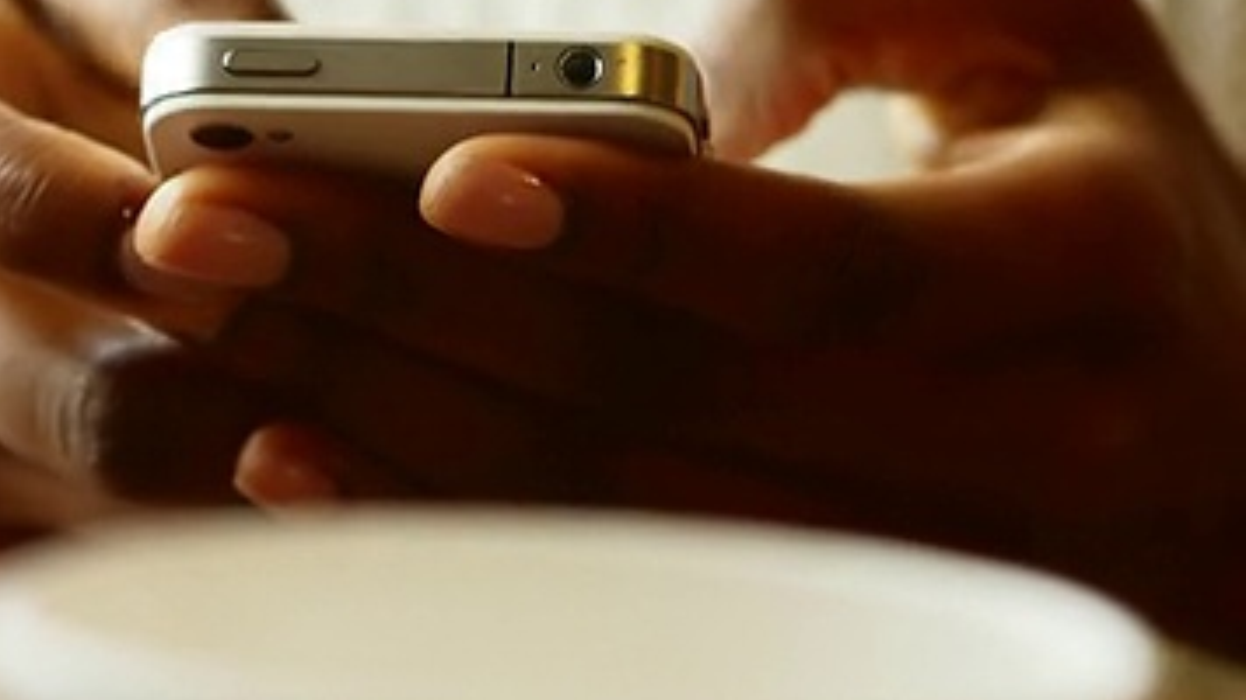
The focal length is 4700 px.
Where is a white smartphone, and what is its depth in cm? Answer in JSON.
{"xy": [400, 92], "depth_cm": 49.7}
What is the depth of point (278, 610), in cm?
36.8
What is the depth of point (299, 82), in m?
0.499
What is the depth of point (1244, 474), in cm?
61.0
